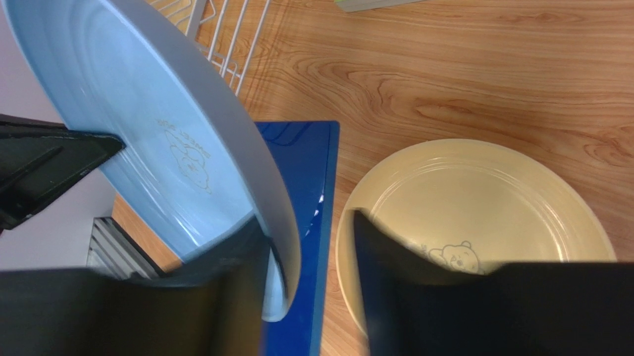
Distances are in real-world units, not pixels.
- What's the straight distance from the spot at (218, 122) over to the spot at (354, 226)?
- 6.5 cm.
- What's the straight distance from the spot at (54, 62) over to the spot at (270, 267)?
- 16.9 cm.
- What's the straight distance from the spot at (42, 264) over to the spot at (421, 191)?
- 80.3 cm.
